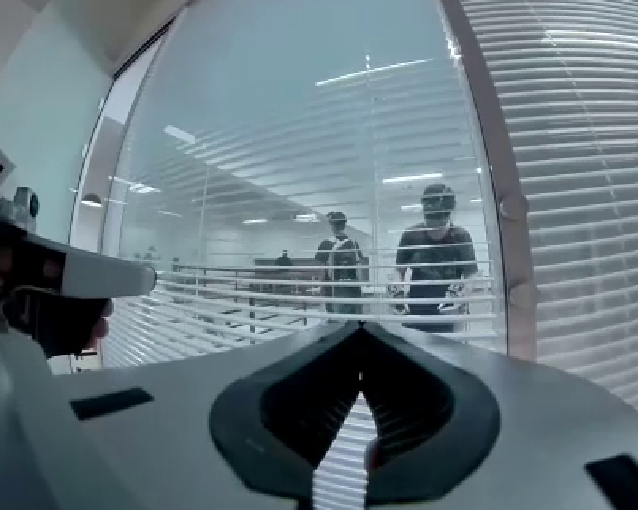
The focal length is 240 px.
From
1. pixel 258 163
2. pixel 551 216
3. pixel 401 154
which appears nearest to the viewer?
pixel 551 216

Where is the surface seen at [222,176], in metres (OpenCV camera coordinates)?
(-0.192, -0.145, 0.441)

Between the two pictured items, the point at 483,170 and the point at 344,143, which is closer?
the point at 483,170

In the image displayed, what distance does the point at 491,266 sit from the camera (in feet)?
0.767

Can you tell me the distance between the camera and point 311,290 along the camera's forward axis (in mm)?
353

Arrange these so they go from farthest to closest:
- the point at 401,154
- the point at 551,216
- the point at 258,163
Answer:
the point at 258,163 → the point at 401,154 → the point at 551,216

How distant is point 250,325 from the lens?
1.328ft

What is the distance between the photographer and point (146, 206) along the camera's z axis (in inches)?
22.57

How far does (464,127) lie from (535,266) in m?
0.196

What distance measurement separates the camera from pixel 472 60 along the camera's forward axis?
222mm

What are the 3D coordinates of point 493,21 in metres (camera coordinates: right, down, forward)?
(0.269, -0.362, 0.200)

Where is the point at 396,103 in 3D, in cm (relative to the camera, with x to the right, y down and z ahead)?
(10.9, -21.8, 28.9)

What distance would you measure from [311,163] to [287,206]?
3.03 inches

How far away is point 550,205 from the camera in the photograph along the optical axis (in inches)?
7.63

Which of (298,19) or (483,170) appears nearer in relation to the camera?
(483,170)

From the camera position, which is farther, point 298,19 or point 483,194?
point 298,19

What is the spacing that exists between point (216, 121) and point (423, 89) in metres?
0.433

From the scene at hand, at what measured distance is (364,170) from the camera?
313 millimetres

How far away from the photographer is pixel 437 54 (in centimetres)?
25.4

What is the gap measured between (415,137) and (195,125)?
0.504 meters

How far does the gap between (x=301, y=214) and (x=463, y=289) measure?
24.5 cm

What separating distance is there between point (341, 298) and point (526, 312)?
22.9cm

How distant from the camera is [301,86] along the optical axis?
0.369 m
